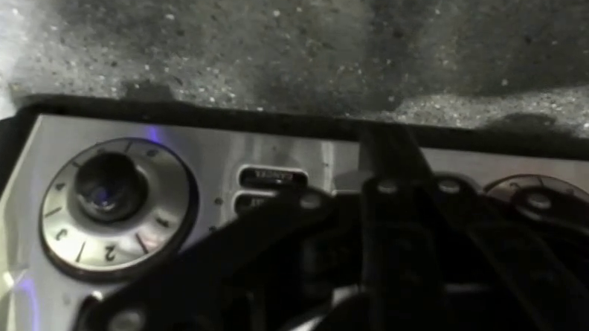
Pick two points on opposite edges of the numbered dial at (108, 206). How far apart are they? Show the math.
Actual size ≈ 4.8 cm
Endpoints: (43, 206), (190, 206)
Size in pixels = 190 - 43 = 147 px
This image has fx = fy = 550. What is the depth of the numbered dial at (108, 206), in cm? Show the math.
Distance from the camera = focal length × actual size / size in pixels = 550 × 4.8 / 147 = 18.0 cm
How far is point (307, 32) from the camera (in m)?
0.18
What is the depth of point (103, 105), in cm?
22.2
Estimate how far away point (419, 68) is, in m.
0.19
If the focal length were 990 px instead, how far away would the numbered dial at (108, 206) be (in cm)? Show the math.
Distance from the camera = focal length × actual size / size in pixels = 990 × 4.8 / 147 = 32.3 cm
